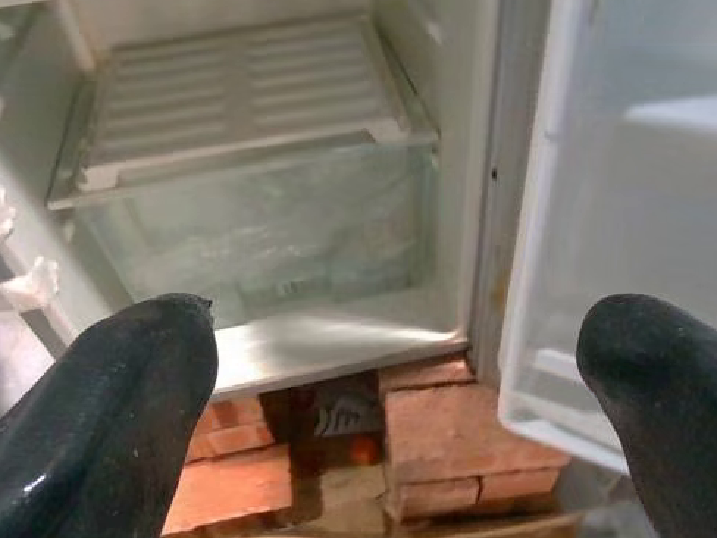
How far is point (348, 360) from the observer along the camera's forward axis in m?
0.698

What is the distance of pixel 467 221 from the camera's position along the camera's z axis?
56.7 centimetres

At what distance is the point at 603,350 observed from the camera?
0.093 meters

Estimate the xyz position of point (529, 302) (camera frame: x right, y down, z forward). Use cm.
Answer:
(13.1, 2.6, 45.3)

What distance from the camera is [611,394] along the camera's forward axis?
0.092 metres

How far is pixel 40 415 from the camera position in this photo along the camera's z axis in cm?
6.2

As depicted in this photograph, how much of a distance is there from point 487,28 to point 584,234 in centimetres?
16.3

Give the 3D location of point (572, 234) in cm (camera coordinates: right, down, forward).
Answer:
(14.6, -2.3, 40.5)

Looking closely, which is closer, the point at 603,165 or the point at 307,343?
the point at 603,165

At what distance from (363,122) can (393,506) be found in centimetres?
50.0

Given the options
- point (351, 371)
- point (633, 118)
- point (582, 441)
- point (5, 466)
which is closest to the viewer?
point (5, 466)

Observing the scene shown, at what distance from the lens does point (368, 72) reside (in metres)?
0.640

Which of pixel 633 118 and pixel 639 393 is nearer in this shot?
pixel 639 393

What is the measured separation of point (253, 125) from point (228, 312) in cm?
25.0

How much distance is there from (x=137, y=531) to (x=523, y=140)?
42.1 cm

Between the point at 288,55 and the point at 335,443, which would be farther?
the point at 335,443

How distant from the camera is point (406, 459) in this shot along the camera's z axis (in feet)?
2.177

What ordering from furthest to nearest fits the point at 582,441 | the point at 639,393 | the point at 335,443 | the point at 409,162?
the point at 335,443 > the point at 409,162 > the point at 582,441 > the point at 639,393

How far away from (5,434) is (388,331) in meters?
0.663

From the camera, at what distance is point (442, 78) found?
1.809 ft

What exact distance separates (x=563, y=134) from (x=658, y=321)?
0.286m

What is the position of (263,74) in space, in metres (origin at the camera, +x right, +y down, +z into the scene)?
(-0.103, -0.210, 0.652)

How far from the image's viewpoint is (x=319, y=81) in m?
0.634
